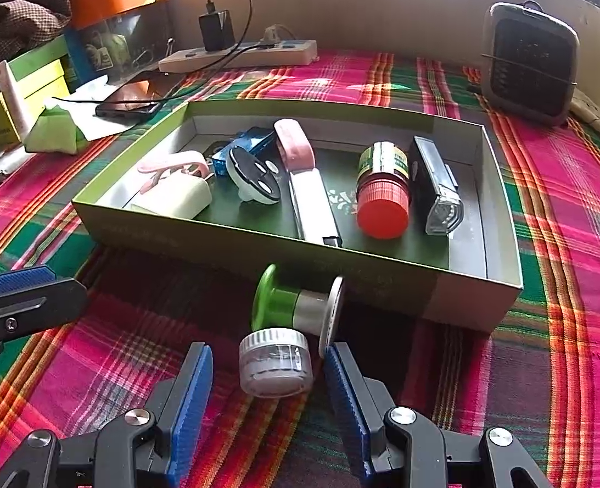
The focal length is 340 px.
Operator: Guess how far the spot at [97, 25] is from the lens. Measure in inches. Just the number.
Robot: 18.1
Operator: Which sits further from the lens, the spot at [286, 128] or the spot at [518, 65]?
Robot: spot at [518, 65]
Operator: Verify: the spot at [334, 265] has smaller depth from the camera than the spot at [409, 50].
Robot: yes
